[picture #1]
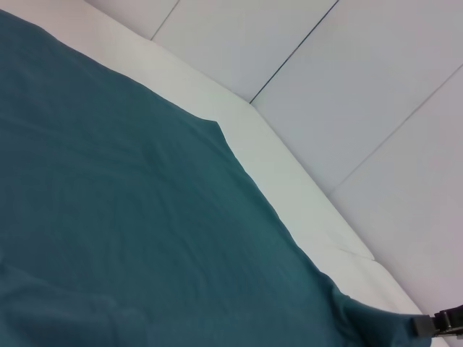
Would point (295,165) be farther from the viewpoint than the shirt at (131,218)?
Yes
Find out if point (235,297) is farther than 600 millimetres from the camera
No
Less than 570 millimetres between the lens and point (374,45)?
No
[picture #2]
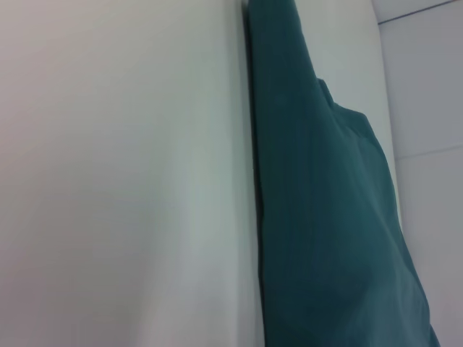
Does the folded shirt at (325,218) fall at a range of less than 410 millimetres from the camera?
Yes
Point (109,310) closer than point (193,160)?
Yes
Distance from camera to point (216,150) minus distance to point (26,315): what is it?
Just about 100 millimetres.
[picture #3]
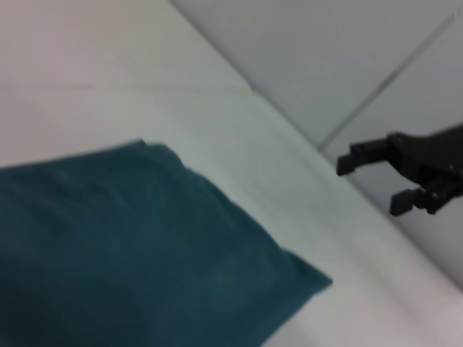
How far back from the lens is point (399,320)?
569 millimetres, roughly.
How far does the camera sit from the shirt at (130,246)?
The shirt at (130,246) sits about 370 millimetres away.
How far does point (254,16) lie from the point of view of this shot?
Roughly 906 millimetres.
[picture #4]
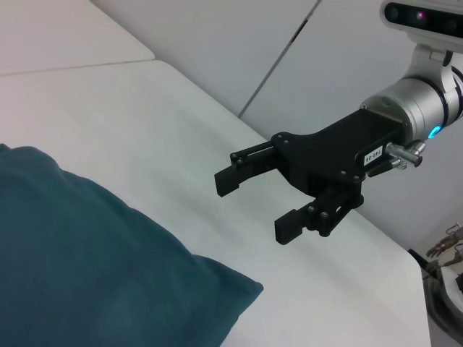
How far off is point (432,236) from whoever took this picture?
Around 771 millimetres.
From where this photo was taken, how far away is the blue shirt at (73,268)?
338 millimetres from the camera.
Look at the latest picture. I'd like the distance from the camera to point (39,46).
Depth: 581 millimetres.
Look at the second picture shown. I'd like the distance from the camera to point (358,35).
That's 731 millimetres.
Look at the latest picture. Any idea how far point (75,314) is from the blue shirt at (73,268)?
That's roughly 40 millimetres.
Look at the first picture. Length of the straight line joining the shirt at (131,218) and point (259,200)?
Around 300 millimetres.
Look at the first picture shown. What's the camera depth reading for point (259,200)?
It's about 675 millimetres away.
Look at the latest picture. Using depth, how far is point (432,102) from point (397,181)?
roughly 422 millimetres
